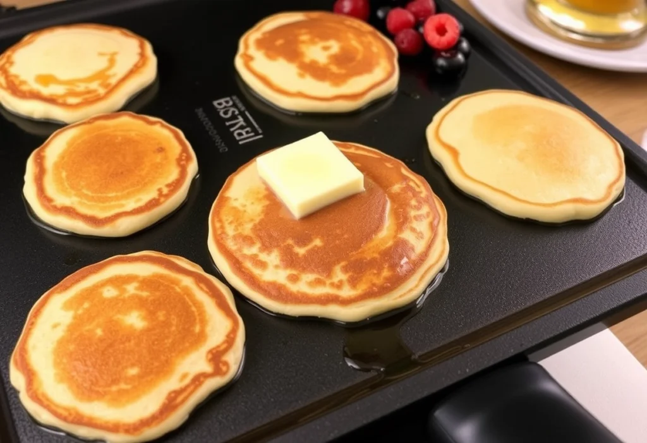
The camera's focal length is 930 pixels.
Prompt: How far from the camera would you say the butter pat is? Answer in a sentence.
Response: The distance from the camera to the butter pat is 41.5 cm.

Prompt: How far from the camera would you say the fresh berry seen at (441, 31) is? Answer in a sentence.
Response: The z-distance from the camera to the fresh berry seen at (441, 31) is 49.9 cm.

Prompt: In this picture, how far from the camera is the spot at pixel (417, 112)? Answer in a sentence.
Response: The picture puts the spot at pixel (417, 112) at a depth of 48.4 cm.

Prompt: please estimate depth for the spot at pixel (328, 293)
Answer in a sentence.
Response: The camera sees the spot at pixel (328, 293) at a depth of 38.6 cm.

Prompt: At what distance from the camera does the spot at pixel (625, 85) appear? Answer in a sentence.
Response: The spot at pixel (625, 85) lies at roughly 53.1 cm from the camera.

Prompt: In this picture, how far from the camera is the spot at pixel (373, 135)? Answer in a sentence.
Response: The spot at pixel (373, 135) is at a depth of 46.9 cm.

